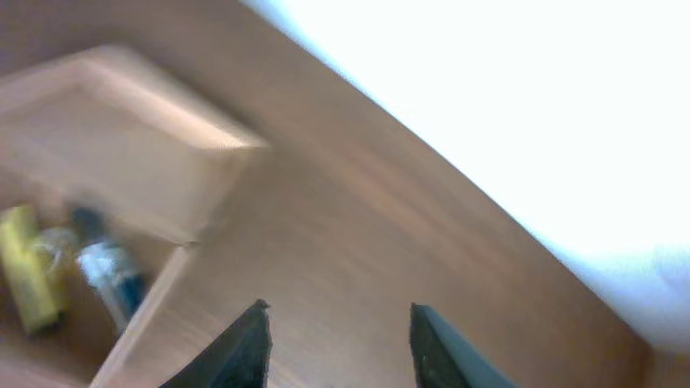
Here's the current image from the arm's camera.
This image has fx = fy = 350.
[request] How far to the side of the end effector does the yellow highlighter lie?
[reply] Roughly 31.9 centimetres to the left.
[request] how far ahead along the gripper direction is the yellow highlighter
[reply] 21.0 centimetres ahead.
